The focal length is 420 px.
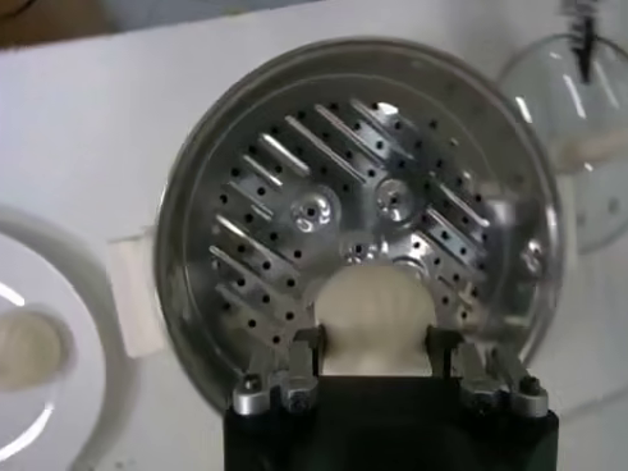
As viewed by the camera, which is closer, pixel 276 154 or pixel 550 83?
pixel 276 154

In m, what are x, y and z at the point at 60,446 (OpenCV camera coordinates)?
(-0.263, 0.220, 0.463)

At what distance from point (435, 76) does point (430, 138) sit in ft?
0.189

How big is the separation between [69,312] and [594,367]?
2.204 feet

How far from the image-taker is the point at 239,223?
13.37 inches

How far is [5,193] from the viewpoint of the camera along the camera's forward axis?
0.452 m

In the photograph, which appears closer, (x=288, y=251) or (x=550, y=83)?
(x=288, y=251)

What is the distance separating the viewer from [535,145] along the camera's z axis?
0.296 metres

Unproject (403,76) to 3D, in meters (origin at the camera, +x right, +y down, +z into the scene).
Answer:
(0.069, -0.122, 0.316)

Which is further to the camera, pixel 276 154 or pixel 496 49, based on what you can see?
pixel 496 49

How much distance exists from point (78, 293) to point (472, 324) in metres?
0.392

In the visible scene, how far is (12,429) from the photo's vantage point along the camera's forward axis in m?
0.466

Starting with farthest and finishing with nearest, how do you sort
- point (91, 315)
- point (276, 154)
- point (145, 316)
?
point (91, 315)
point (276, 154)
point (145, 316)

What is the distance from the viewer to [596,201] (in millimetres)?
526

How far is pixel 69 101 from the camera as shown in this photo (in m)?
0.450

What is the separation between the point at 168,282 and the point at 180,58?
0.916ft

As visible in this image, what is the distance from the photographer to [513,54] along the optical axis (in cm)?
50.0

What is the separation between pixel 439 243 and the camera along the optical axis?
0.356 m

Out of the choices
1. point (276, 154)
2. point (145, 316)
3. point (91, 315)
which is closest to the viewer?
point (145, 316)

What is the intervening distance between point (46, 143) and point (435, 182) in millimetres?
390

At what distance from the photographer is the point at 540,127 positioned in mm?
511

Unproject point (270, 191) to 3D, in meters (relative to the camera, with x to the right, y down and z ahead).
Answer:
(-0.034, -0.035, 0.339)

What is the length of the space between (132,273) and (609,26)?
626mm
